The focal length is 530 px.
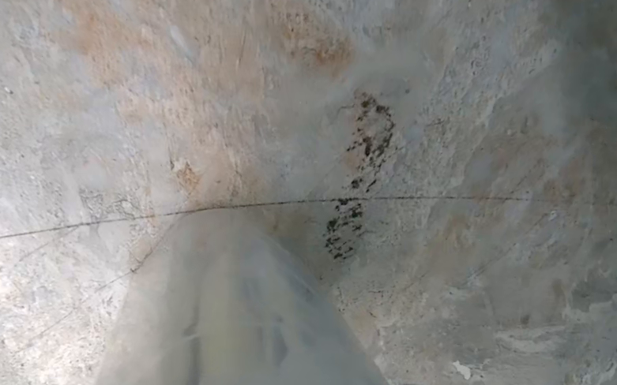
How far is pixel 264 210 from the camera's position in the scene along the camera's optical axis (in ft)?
0.662

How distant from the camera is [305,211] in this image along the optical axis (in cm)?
20.6

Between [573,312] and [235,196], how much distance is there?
0.159 metres

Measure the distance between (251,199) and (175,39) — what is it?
5.7 cm

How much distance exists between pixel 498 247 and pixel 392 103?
7.3 cm

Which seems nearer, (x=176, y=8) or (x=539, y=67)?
(x=176, y=8)

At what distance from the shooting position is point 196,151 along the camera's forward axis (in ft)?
0.630

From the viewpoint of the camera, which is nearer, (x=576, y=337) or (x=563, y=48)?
(x=563, y=48)

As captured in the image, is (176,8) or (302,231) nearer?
(176,8)

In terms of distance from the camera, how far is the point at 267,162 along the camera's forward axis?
0.199m

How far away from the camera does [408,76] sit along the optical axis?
20.5cm

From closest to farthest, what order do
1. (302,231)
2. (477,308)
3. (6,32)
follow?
(6,32) → (302,231) → (477,308)

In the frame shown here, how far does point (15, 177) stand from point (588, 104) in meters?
0.213

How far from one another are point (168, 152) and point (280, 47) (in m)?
0.051

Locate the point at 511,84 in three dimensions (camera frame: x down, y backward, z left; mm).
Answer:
(-35, -214, -73)

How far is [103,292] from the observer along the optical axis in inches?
7.60

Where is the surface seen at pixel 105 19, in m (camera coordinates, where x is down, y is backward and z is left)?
(-0.051, -0.177, 0.066)

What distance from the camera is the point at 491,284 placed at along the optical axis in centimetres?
23.1

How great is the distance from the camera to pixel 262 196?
0.201 metres

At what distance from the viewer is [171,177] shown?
7.55 inches

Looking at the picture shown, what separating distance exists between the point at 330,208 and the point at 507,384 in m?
0.119

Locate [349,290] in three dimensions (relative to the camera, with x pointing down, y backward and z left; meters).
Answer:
(0.038, -0.217, -0.016)

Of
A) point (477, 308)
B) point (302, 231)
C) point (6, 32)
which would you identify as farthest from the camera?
point (477, 308)
